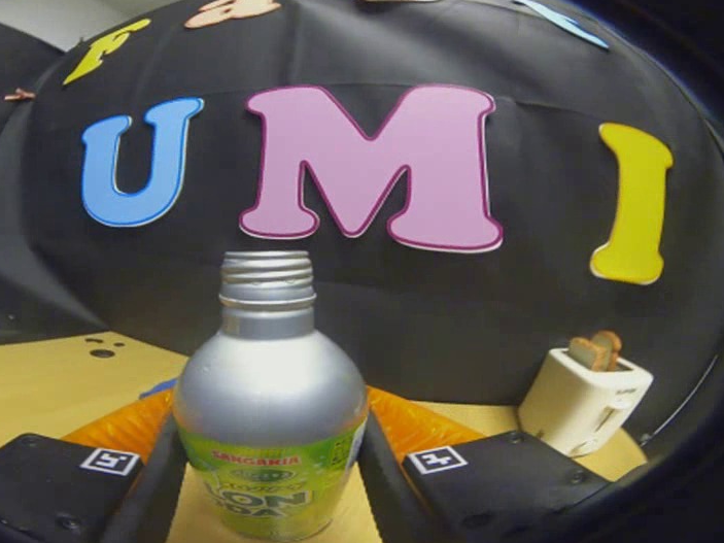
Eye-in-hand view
Q1. Tell me if the spot at pixel column 283, row 418 is beyond 200 millimetres from the camera. (yes/no)
A1. no

Q2. What's the depth to the spot at pixel column 20, row 389? In millimeters, please. A rough figure will do. Say it as you would aloud.
A2. two hundred seventy-one millimetres

Q3. how far away is the spot at pixel column 373, row 57 from the camera in this shot
In millimeters, please. A rough figure will do. Say it as you would aloud.
A3. three hundred ninety-seven millimetres

Q4. Work out how far the spot at pixel column 124, row 59 is from the camera's viewpoint. In millimeters, please. A rough figure will do. Say it as you would aloud.
A4. three hundred ninety-five millimetres

Q5. Tell me the distance from the camera to the spot at pixel column 108, row 224. In millimeters, please. A rough figure will do. Say it as you would aloud.
A5. four hundred fifty-two millimetres

Q6. Looking at this photo, what's the depth of the spot at pixel column 332, row 240? In millimeters, please. A rough figure will do. Say it as you would aloud.
A6. four hundred fifty-one millimetres

